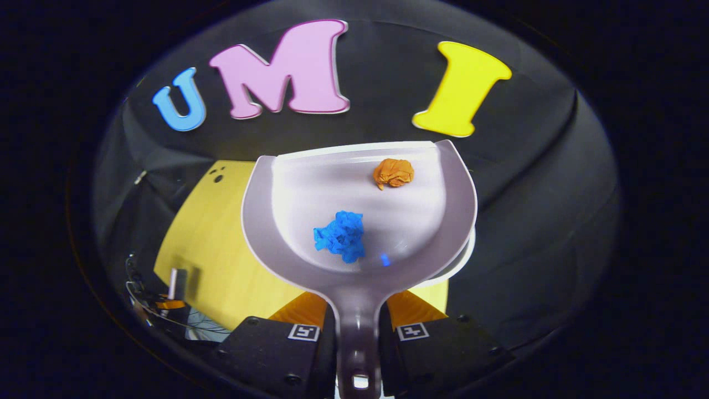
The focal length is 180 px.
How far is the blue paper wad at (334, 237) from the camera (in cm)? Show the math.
True size ≈ 4.4 cm
Opposite edges: (314, 238), (362, 236)
Size in pixels = √((362 − 314)² + (238 − 236)²) = 48 px
Distance from the camera = focal length × true size / size in pixels = 180 × 4.4 / 48 = 16.5 cm
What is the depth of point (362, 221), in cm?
15.7
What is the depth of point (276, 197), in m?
0.17
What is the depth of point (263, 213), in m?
0.16
